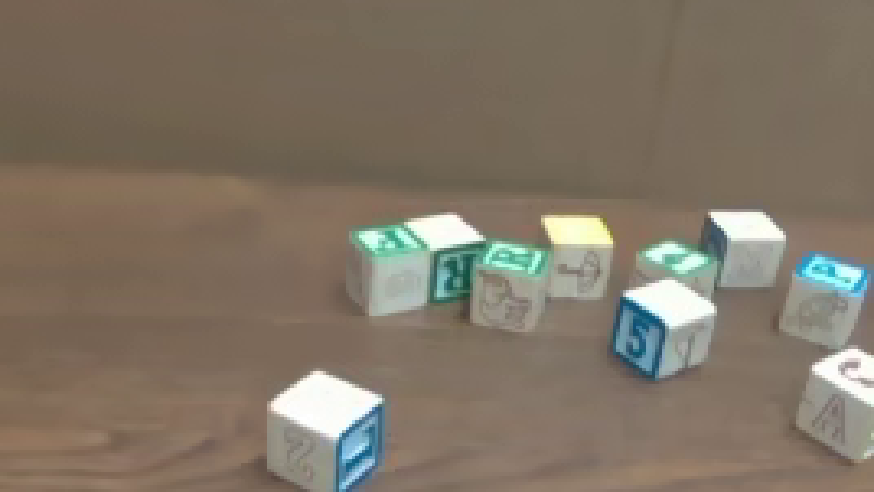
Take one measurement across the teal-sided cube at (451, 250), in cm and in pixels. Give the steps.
Physical size: about 3.8 cm
Edge pixels: (442, 218), (464, 296)
Apparent size = sqrt((464 - 442)^2 + (296 - 218)^2) = 81 px
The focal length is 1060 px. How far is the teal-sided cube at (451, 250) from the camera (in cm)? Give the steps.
Depth = focal length * physical size / apparent size = 1060 * 3.8 / 81 = 49.7 cm
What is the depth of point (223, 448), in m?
0.395
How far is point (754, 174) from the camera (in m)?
0.626
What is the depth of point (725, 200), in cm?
63.4
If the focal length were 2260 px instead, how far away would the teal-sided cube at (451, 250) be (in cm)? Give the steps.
Depth = focal length * physical size / apparent size = 2260 * 3.8 / 81 = 106.0 cm
